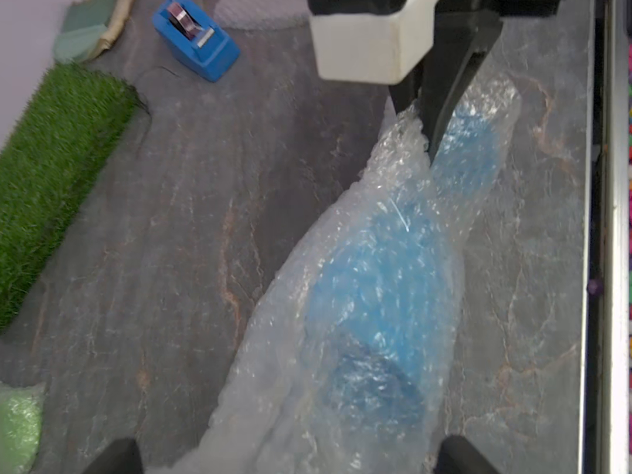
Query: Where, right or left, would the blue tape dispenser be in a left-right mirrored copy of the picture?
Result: Right.
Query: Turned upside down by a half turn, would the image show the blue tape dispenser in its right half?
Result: Yes.
